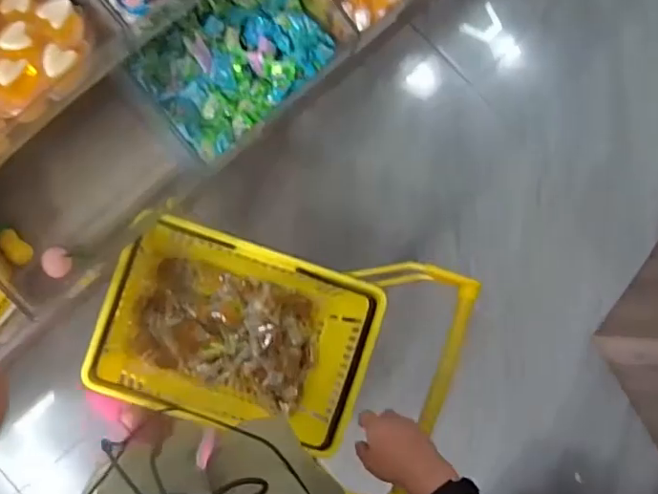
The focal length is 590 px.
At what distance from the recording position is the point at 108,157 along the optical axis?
2.691ft

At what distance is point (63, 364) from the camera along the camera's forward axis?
52.81 inches

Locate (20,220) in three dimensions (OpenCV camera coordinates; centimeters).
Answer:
(-46.0, -4.1, 79.6)

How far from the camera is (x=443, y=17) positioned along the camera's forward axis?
5.272 ft

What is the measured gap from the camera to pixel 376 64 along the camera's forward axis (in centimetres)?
147.2

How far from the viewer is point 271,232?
1533mm

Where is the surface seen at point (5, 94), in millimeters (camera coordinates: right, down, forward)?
(-328, -162, 527)

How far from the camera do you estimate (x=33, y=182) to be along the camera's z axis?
80.6 centimetres

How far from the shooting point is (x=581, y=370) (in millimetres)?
1456

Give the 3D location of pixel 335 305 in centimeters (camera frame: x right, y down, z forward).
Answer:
(1.3, 10.5, 105.7)

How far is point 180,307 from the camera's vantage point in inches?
39.76

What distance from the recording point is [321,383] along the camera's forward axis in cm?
100.1

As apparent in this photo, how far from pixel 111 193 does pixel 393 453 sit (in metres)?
0.530
